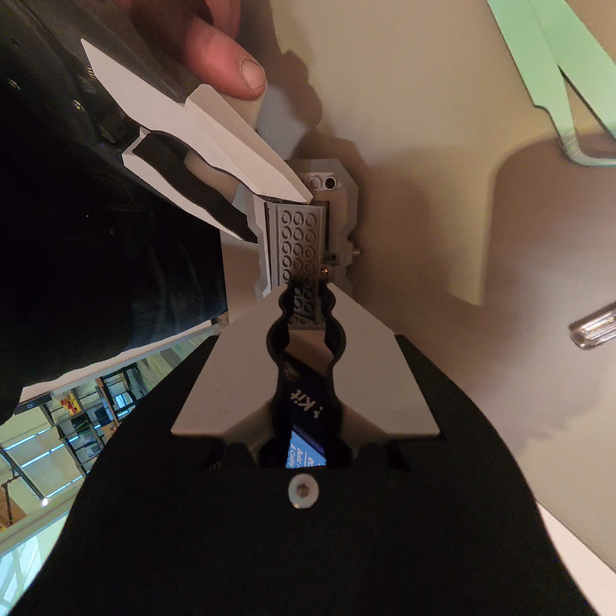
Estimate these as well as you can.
Input: Of the two, point x=158, y=221 and point x=231, y=368, which one is farther back?
Output: Point x=158, y=221
Input: Can you tell if point x=290, y=236 is closer to the camera than point x=249, y=392? True or false?
Output: False
Input: how far away is point x=345, y=272 from point x=231, y=368
Output: 9.3 centimetres
Input: How much greater is the camera distance to point x=413, y=358 than to point x=142, y=544?
Output: 4.2 centimetres
Input: Guess how far point x=345, y=272 is from the lens.
Output: 15.1 centimetres
Input: Measure how far point x=290, y=236 and point x=142, y=544 are from each other.
Output: 12.6 centimetres
